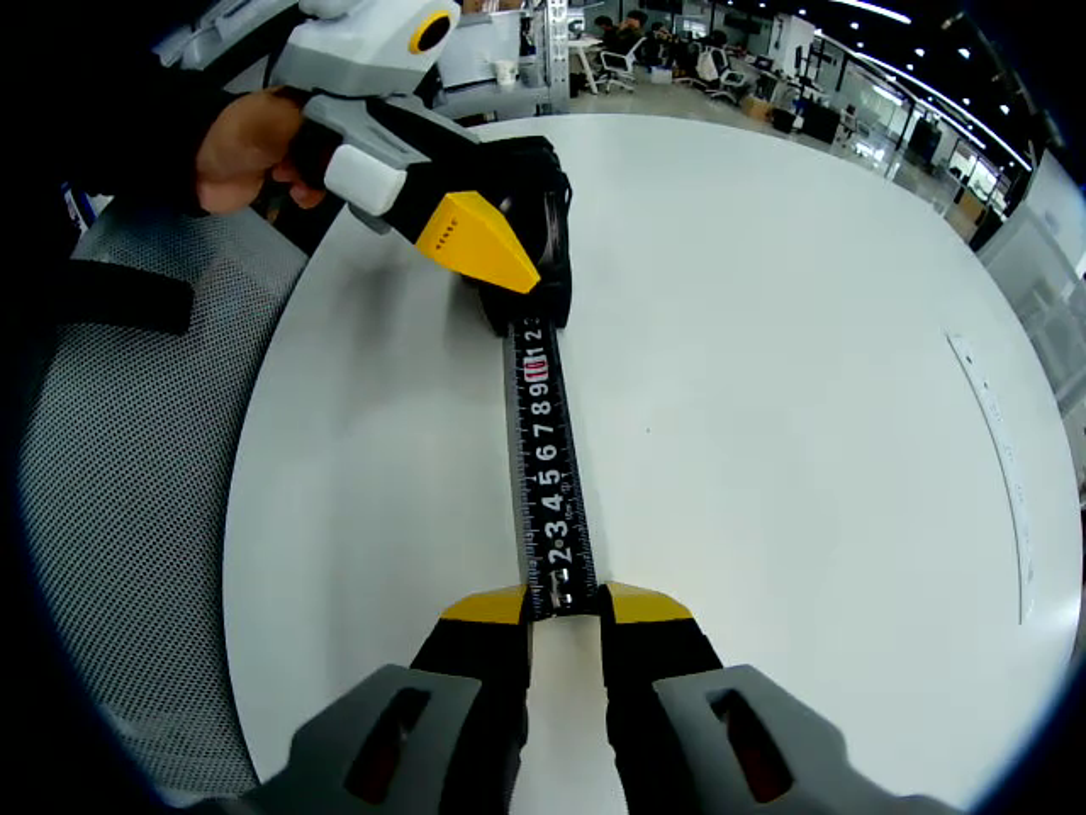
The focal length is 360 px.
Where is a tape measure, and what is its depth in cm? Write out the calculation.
Pixel: (548, 501)
Edge pixels: (513, 472), (575, 463)
Span in pixels = sqrt((575 - 513)^2 + (472 - 463)^2) = 63 px
Real span: about 2.4 cm
Distance from the camera = focal length * real span / span in pixels = 360 * 2.4 / 63 = 13.7 cm
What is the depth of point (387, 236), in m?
0.240
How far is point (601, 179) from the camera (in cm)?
26.1
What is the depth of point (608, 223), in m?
0.226
